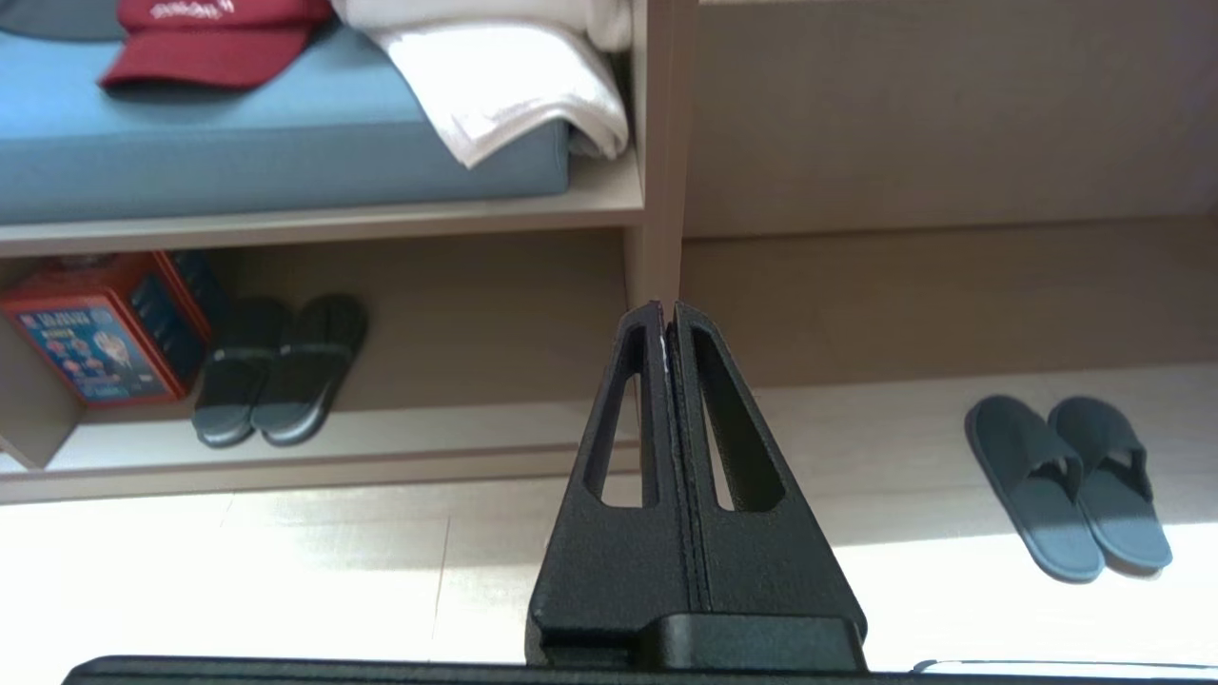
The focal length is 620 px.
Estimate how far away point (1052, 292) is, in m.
1.08
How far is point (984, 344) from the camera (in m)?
1.01
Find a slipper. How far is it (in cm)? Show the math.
Position in the image: (1030, 459)
Opposite edges: (994, 397), (1094, 577)
Apparent span = √((1094 − 994)² + (577 − 397)²) = 206 px
Physical span ≈ 26.1 cm
Depth = focal length × physical span / apparent span = 620 × 26.1 / 206 = 78.6 cm
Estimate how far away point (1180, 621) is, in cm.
70.6
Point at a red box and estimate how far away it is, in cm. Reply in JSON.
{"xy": [99, 317], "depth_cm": 76.3}
